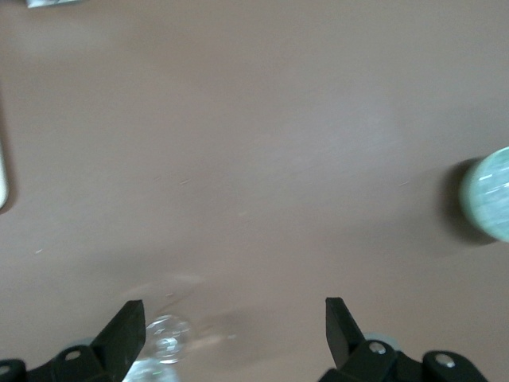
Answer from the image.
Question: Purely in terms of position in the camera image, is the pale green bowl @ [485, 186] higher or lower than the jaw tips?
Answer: higher

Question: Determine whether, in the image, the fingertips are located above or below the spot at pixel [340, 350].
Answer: above

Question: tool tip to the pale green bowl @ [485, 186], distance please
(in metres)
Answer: 0.436 metres

